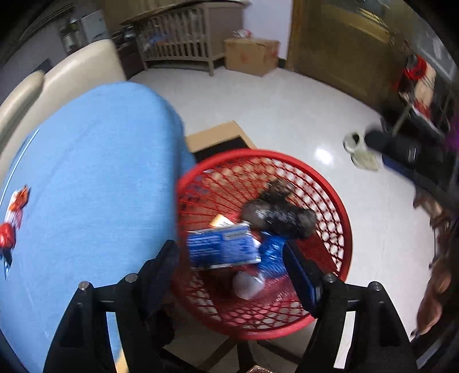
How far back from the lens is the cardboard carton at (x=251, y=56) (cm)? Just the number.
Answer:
134.3
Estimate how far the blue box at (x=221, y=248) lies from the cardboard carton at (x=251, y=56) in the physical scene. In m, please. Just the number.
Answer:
1.862
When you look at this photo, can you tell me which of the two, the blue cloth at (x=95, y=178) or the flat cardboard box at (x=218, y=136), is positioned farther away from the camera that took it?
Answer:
flat cardboard box
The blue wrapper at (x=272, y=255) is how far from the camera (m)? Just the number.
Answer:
0.248
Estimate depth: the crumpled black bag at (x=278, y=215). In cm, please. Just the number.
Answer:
25.8
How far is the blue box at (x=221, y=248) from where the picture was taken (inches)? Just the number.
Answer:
9.1
